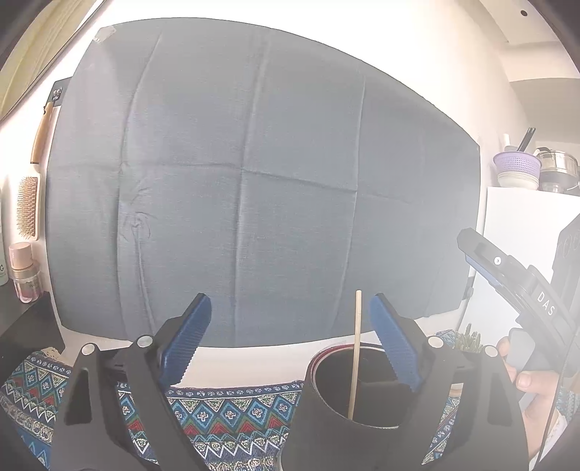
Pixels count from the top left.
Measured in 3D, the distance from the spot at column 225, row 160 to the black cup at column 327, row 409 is 32.3 centimeters.
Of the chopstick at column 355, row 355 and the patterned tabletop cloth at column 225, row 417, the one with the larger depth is the patterned tabletop cloth.
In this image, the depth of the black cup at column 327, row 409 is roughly 10.1 centimeters.
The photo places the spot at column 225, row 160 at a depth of 31.1 centimeters.
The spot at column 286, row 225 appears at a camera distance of 35.8 centimeters.
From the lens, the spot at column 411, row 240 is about 46.2 centimeters away.
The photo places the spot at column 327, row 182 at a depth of 37.0 centimeters.
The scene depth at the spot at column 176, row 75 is 25.8 centimeters.
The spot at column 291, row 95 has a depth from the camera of 32.6 centimeters.
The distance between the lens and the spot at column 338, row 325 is 43.3 centimeters.
